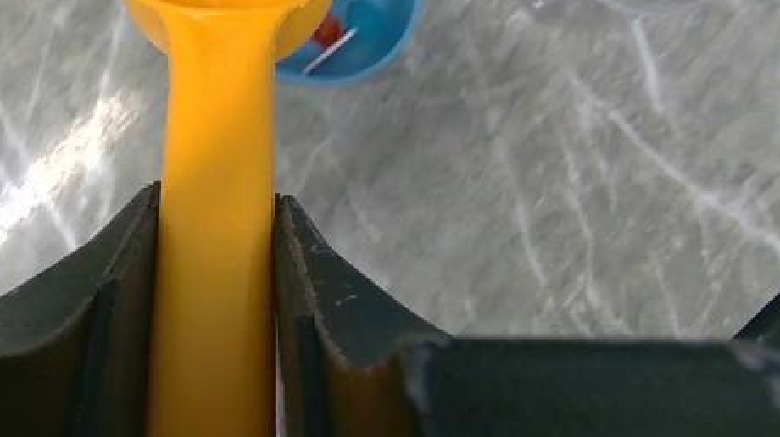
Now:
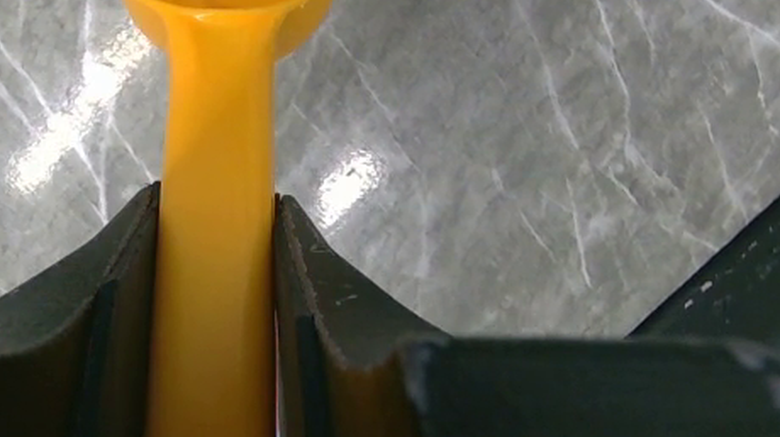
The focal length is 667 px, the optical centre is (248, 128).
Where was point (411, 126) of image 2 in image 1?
[394, 248]
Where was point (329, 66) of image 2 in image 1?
[323, 184]
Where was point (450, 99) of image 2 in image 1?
[431, 226]
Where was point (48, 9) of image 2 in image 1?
[61, 97]
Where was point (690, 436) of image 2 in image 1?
on the gripper
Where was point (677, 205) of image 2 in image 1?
hidden
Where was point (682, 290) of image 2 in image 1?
hidden
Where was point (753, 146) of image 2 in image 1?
[699, 298]
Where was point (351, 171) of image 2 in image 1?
hidden
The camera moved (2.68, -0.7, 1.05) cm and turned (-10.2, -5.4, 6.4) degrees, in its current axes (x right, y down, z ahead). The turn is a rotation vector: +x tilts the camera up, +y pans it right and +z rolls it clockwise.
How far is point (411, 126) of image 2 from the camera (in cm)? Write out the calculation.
In image 1: (394, 248)
Lens distortion: small
With the camera's turn undone = (394, 248) rotated by (10.2, 5.4, -6.4) degrees = (465, 109)
Disparity in x = 465 - 411 = 54 px
Pixels from centre = 465 - 248 = 217 px
Depth = (focal length * move right - pixels from centre * move ahead) / disparity = (667 * 2.68 - 217 * 1.05) / 54 = (1787.56 - 227.85) / 54 = 1559.71 / 54 = 28.9 cm
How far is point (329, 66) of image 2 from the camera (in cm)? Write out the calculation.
In image 1: (323, 184)
Lens distortion: small
With the camera's turn undone = (323, 184) rotated by (10.2, 5.4, -6.4) degrees = (387, 53)
Disparity in x = 387 - 329 = 58 px
Pixels from centre = 387 - 248 = 139 px
Depth = (focal length * move right - pixels from centre * move ahead) / disparity = (667 * 2.68 - 139 * 1.05) / 58 = (1787.56 - 145.95) / 58 = 1641.61 / 58 = 28.3 cm
